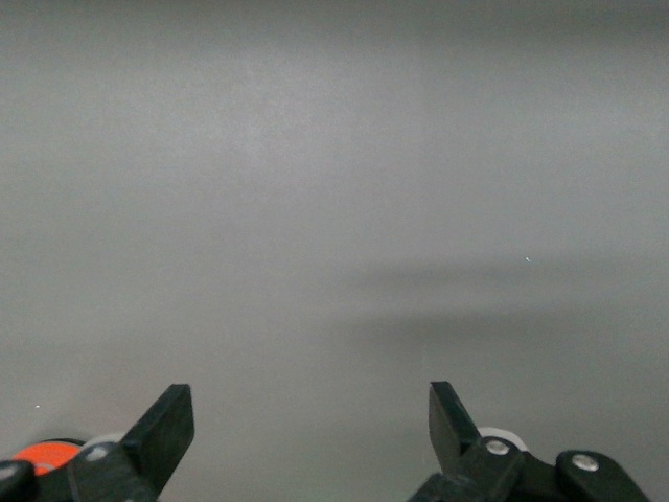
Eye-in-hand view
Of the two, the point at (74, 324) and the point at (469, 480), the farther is the point at (74, 324).
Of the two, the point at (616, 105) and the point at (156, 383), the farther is the point at (156, 383).
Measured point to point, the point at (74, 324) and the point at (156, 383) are 14 centimetres apart.
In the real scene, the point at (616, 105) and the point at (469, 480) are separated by 56 centimetres, point to point.
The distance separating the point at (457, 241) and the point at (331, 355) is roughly 23 centimetres.
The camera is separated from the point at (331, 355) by 56 centimetres.
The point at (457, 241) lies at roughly 53 centimetres from the camera.
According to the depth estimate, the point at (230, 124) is 51 centimetres from the camera.
